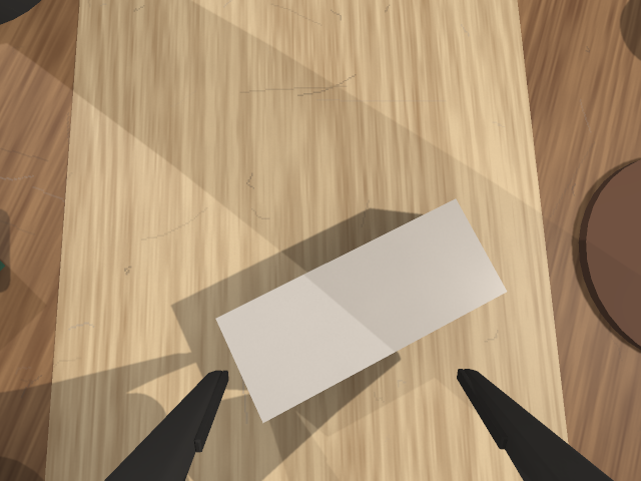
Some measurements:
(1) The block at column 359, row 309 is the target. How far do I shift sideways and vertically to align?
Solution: Right: 0.5 cm, up: 2.5 cm
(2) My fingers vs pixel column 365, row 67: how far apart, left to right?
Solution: Right: 1.5 cm
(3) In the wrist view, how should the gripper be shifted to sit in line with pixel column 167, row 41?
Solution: Left: 8.1 cm, up: 12.8 cm
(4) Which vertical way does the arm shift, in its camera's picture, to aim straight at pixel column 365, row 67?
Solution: Up
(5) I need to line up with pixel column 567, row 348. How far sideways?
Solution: Right: 10.4 cm
